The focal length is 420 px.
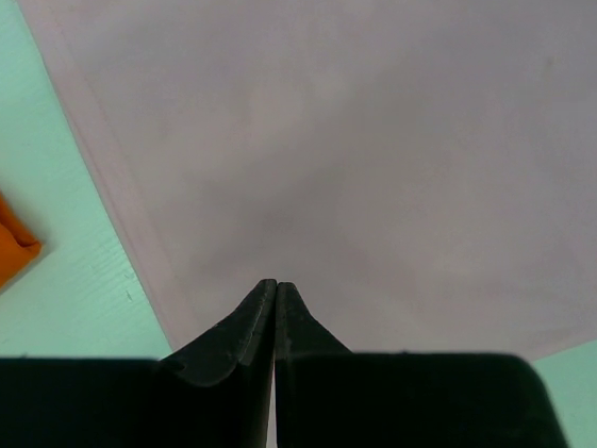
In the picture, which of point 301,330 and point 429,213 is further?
point 429,213

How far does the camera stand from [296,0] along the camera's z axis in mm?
256

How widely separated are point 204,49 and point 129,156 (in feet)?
0.260

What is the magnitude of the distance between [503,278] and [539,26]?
16.3 cm

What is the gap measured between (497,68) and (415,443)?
0.290 meters

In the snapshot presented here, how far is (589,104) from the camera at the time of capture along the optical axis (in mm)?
275

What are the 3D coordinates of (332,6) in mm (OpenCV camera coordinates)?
(21, -132, 258)

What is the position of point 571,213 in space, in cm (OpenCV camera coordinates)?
(18.2, -0.7, 27.7)

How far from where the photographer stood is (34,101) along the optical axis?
0.245m

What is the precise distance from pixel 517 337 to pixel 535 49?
18.9 centimetres

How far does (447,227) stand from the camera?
0.889 feet

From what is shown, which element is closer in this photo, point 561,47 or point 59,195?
point 59,195

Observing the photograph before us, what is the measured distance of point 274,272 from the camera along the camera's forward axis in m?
0.262

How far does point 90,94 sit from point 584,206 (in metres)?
0.323

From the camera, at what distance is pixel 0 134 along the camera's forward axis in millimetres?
244

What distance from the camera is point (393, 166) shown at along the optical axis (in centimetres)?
26.6

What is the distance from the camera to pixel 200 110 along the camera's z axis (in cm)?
25.4

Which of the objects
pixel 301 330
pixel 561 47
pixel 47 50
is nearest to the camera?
pixel 301 330

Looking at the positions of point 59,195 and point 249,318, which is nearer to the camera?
point 249,318

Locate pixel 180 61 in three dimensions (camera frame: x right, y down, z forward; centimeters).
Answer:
(-7.1, -9.8, 25.2)

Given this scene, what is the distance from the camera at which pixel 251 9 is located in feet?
0.833

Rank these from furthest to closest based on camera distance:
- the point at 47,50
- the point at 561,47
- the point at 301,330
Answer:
the point at 561,47 → the point at 47,50 → the point at 301,330

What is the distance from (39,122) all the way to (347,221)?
19.5 centimetres
